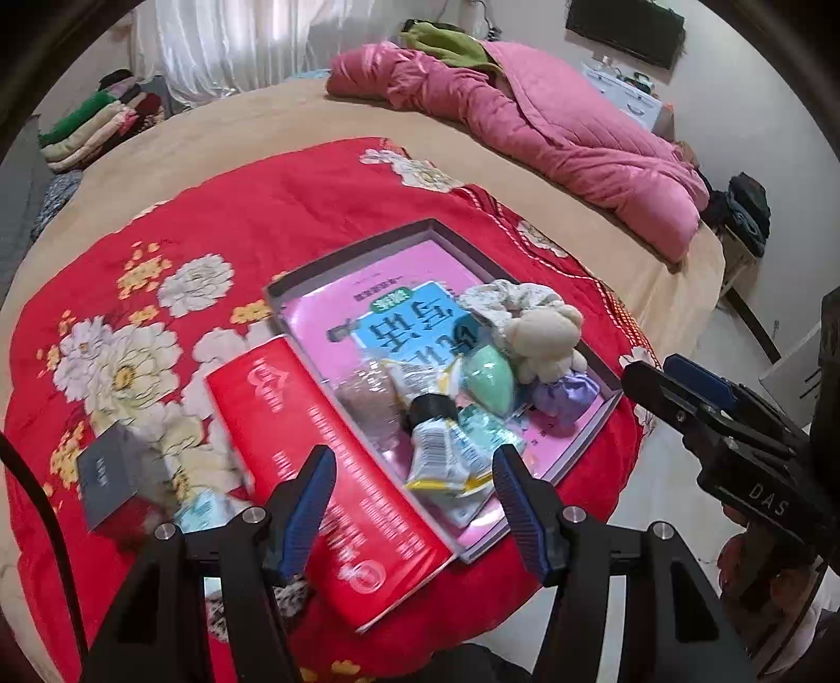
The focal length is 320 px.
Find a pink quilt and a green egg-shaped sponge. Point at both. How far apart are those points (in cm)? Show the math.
Pink quilt: pixel (558, 126), depth ≈ 52.4 cm
Green egg-shaped sponge: pixel (488, 375), depth ≈ 24.9 cm
Difference across the image ≈ 60.7 cm
Depth difference = 52.4 - 24.9 = 27.5 cm
Distance = √(difference across the image² + depth difference²) = √(60.7² + 27.5²) = 66.6 cm
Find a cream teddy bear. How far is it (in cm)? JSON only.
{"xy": [544, 335], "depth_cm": 23.0}
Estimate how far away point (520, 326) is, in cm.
23.8
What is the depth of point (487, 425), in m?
0.218
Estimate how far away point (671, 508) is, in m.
0.699
